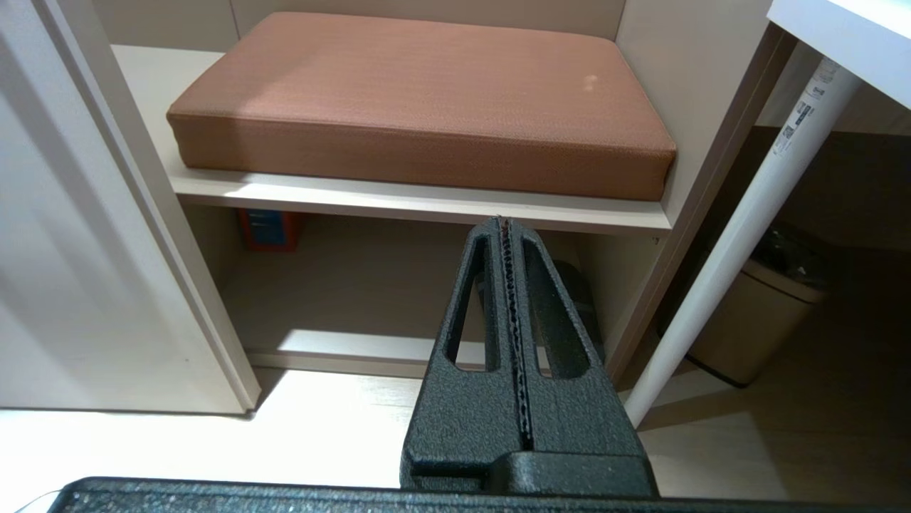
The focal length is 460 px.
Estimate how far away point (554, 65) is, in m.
0.763
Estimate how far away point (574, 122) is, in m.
0.617
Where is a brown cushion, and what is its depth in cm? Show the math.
Pixel: (343, 97)
Edges: (191, 86), (659, 119)
Size in pixels = sqrt((659 - 191)**2 + (119 - 86)**2) = 469 px
True size ~ 65.8 cm
Depth = focal length * true size / size in pixels = 460 * 65.8 / 469 = 64.5 cm
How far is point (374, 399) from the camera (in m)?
0.857
